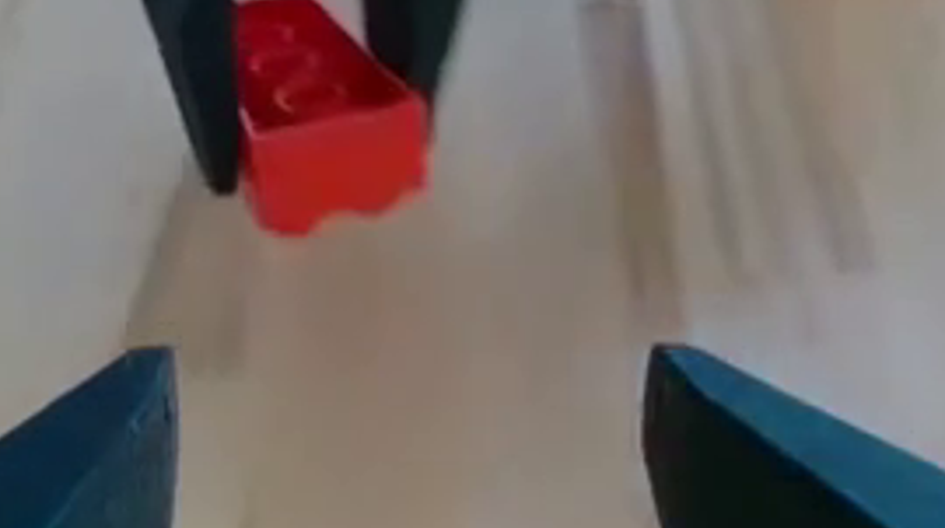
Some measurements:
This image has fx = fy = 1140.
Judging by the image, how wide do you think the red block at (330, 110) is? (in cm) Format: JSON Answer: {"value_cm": 3.3}
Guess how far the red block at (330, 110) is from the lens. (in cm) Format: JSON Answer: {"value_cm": 20.7}
